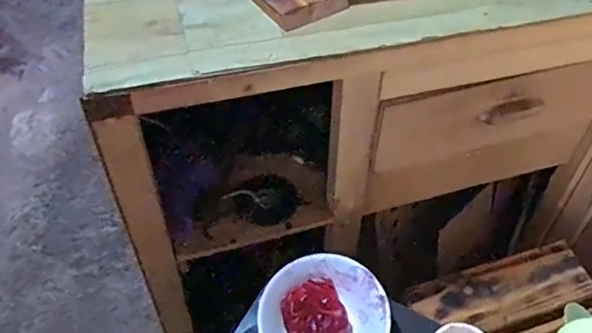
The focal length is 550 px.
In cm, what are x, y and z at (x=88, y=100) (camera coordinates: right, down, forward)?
(-21.3, -7.1, 58.3)

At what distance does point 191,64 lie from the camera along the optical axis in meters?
0.608

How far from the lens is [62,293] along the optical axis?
1621 mm

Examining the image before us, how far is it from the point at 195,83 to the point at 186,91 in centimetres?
1.3

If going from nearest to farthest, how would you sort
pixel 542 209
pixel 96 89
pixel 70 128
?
1. pixel 96 89
2. pixel 542 209
3. pixel 70 128

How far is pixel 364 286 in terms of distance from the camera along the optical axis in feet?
2.335

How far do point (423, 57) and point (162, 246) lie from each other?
447mm

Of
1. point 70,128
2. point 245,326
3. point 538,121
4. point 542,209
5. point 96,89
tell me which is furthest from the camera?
point 70,128

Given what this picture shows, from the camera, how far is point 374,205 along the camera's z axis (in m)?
0.916

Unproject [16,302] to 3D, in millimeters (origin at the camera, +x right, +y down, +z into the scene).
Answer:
(-750, 358, 1606)

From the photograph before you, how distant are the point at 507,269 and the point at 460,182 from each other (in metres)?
0.165

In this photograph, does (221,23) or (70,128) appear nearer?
(221,23)

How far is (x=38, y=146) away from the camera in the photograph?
196.1 centimetres

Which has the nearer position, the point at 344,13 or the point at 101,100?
the point at 101,100

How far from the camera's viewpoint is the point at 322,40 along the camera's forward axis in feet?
2.073

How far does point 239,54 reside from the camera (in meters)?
0.618

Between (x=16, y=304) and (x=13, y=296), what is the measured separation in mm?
29

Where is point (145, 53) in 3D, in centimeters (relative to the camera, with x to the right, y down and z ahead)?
(-16.8, -12.9, 62.1)

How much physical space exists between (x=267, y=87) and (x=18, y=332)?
1270 mm

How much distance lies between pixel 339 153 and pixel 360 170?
0.204ft

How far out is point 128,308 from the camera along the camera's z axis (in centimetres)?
155.8

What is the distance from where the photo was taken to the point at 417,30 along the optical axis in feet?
2.122
